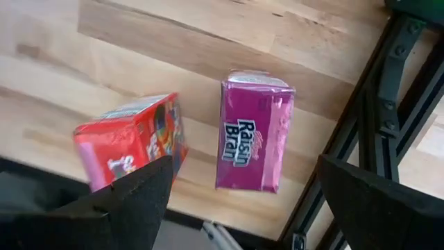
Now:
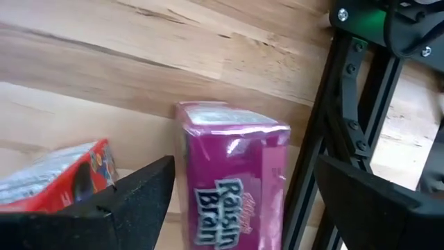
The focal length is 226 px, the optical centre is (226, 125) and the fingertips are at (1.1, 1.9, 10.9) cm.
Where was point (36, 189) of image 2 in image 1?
[136, 112]
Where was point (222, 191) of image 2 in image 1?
[241, 127]
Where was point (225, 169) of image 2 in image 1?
[244, 112]
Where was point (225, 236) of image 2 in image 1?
[240, 157]
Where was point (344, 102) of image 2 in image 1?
[383, 82]
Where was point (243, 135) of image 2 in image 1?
[258, 91]
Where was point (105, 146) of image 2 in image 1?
[176, 98]
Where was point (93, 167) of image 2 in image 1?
[166, 109]
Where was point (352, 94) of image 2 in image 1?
[396, 76]
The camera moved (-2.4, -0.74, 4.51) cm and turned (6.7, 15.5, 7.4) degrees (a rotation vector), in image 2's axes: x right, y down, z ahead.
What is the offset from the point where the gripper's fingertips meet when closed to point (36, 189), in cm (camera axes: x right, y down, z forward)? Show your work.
Same point in image 1: (136, 112)
Lens distortion: small
With the camera's turn undone = (136, 112) rotated by (-6.7, -15.5, -7.4) degrees = (55, 157)
Parallax in y = 157 - 189 = -32 px
Pixels from centre = 157 - 125 = 32 px
Depth = (focal length * move down - pixels from centre * move ahead) / parallax = (226 * (-0.74) - 32 * 4.51) / (-32) = (-167.24 - 144.32) / (-32) = -311.56 / (-32) = 9.7 cm
Right of the camera = (x - centre x) * depth / focal length = (36 - 226) * 9.7 / 226 = -8.2 cm
Down from the camera = (y - centre y) * depth / focal length = (189 - 125) * 9.7 / 226 = 2.7 cm
Offset = (right, down, depth) - fingertips = (-8.2, 2.7, 9.7) - (1.1, 1.9, 10.9) = (-9.3, 0.8, -1.2) cm
Between the fingers? no
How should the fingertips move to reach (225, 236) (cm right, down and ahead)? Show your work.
Same point in image 1: (240, 157)
Lens distortion: small
With the camera's turn undone = (240, 157) rotated by (-6.7, -15.5, -7.4) degrees = (184, 187)
Parallax in y = 187 - 236 = -49 px
Pixels from centre = 187 - 125 = 62 px
Depth = (focal length * move down - pixels from centre * move ahead) / parallax = (226 * (-0.74) - 62 * 4.51) / (-49) = (-167.24 - 279.62) / (-49) = -446.86 / (-49) = 9.1 cm
Right of the camera = (x - centre x) * depth / focal length = (225 - 226) * 9.1 / 226 = 0.0 cm
Down from the camera = (y - centre y) * depth / focal length = (236 - 125) * 9.1 / 226 = 4.5 cm
Offset = (right, down, depth) - fingertips = (0.0, 4.5, 9.1) - (1.1, 1.9, 10.9) = (-1.1, 2.6, -1.8) cm
Between the fingers? no
